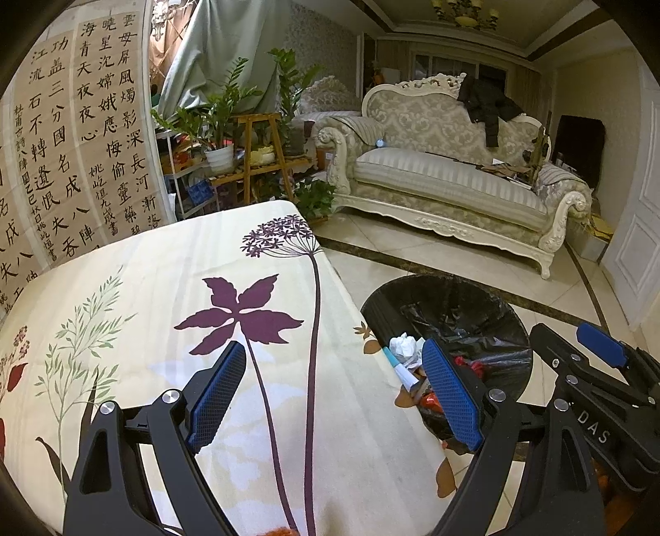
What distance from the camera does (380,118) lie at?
1796mm

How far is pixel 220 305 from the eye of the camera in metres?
0.260

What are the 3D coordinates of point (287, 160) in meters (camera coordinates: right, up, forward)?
(-0.242, 0.623, 1.235)

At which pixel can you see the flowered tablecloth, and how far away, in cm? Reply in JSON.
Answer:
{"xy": [165, 289], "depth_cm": 27.8}

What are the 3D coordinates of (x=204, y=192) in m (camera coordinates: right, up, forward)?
(-0.777, 0.510, 1.333)

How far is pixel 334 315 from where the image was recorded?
0.249 meters

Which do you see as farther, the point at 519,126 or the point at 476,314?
the point at 519,126

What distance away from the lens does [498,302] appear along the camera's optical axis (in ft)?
1.215

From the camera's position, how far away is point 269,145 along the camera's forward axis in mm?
1164

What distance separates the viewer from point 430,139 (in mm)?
1686

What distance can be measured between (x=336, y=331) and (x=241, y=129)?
3.871 ft

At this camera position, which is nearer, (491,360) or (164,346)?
(164,346)

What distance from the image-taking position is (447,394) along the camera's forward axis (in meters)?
0.082

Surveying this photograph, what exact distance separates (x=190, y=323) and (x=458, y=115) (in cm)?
215.4

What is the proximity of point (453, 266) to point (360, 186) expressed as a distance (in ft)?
2.531

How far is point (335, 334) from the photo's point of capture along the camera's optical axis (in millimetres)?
230

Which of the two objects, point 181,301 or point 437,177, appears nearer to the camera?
point 181,301

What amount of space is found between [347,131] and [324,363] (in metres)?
1.554
